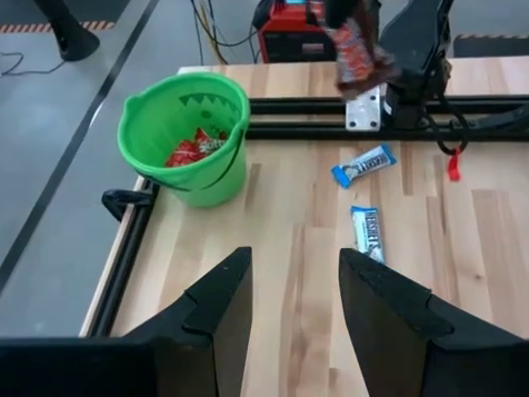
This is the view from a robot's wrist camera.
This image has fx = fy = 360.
> The green basket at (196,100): how far in front of the fingers, along the direction the hand points?
0.429 m
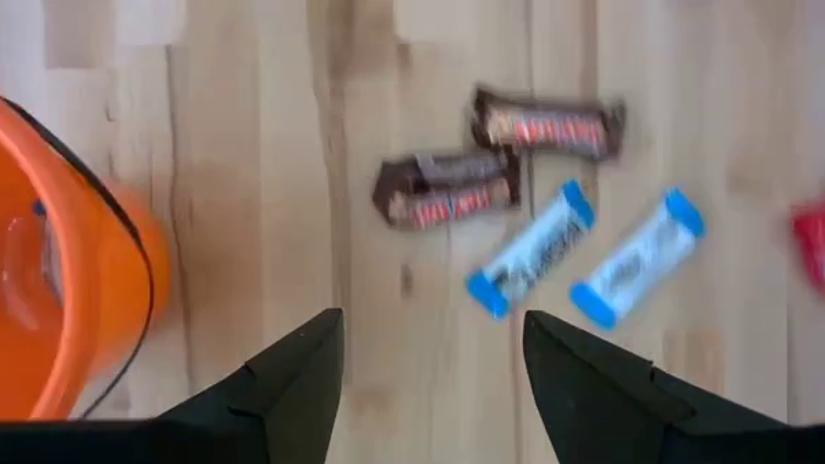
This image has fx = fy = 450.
> The brown candy bar at (530,124): how far in front of the fingers, along the direction the hand points?
0.182 m
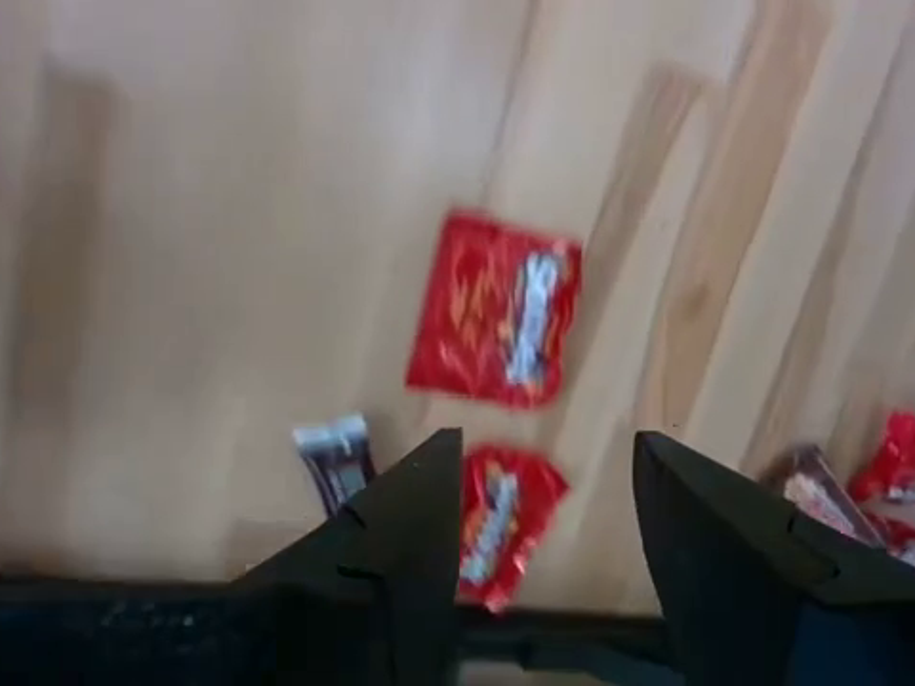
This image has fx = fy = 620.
> The red candy wrapper at (504,273): how far in front of the fingers, along the direction the hand points?
0.172 m
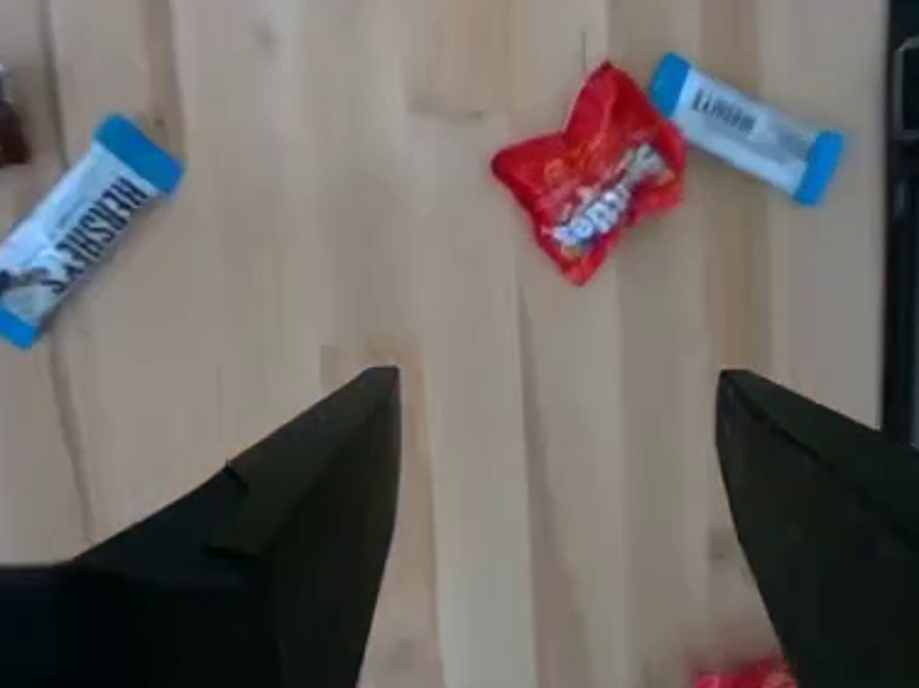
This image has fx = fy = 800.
> The red crinkled candy wrapper at (594,175): how far in front of the fingers, along the direction the hand points?
0.224 m
